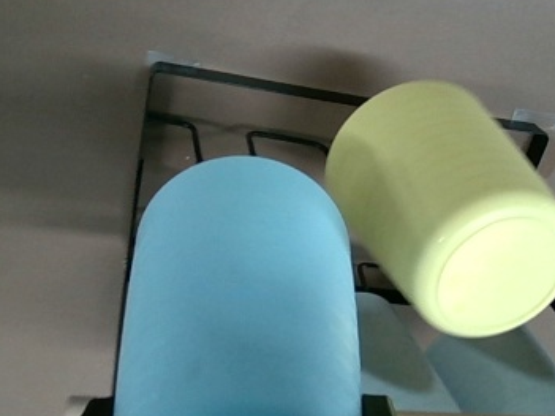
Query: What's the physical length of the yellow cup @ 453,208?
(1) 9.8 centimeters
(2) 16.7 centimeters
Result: 1
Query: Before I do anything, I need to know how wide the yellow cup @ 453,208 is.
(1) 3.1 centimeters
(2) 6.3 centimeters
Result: 2
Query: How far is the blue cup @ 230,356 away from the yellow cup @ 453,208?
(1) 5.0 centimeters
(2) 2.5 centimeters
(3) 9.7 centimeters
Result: 3
